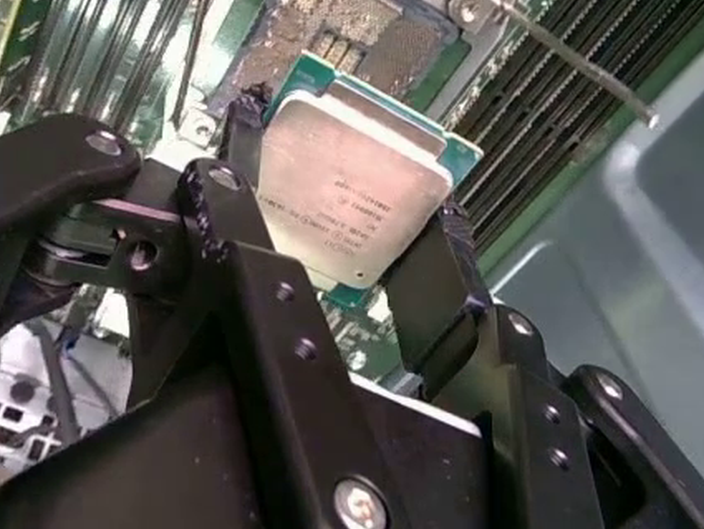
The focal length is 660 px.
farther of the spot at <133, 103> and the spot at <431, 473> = the spot at <133, 103>
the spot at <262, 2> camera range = 17.6 cm
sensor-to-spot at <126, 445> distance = 6.4 cm
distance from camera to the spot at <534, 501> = 8.1 cm
